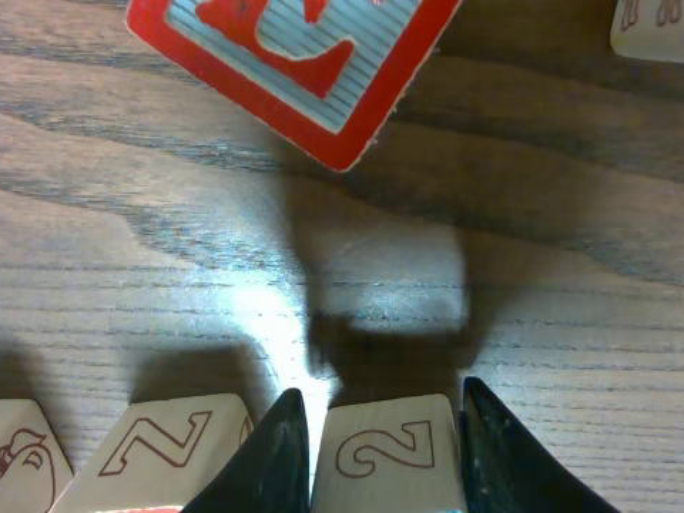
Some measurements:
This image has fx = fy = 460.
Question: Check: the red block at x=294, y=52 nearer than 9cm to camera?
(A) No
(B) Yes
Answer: B

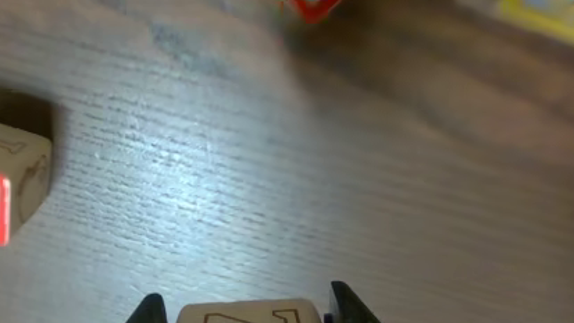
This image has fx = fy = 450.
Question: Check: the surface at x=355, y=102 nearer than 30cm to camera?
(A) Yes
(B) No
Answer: A

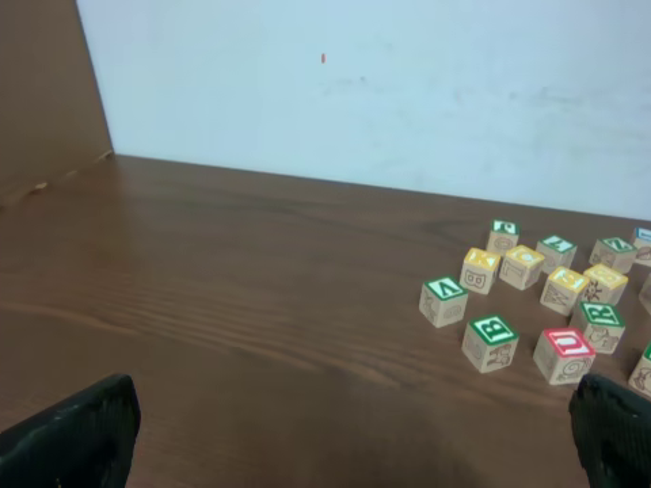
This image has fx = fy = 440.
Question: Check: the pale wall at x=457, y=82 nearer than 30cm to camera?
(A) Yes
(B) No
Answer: B

